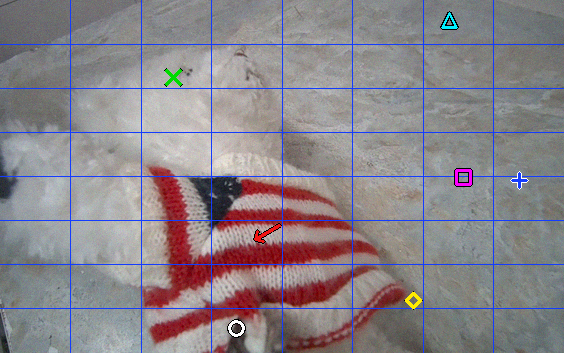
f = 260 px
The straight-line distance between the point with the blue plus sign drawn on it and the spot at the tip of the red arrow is 275mm.
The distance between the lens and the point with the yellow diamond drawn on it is 200mm.
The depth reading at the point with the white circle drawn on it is 79mm.
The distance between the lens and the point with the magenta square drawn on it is 262mm.
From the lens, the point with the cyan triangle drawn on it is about 417mm away.
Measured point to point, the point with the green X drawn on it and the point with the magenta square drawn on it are 263mm apart.
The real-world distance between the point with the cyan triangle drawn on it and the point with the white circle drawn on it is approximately 494mm.
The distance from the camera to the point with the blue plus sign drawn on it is 262mm.
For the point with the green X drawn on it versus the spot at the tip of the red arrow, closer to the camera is the spot at the tip of the red arrow.
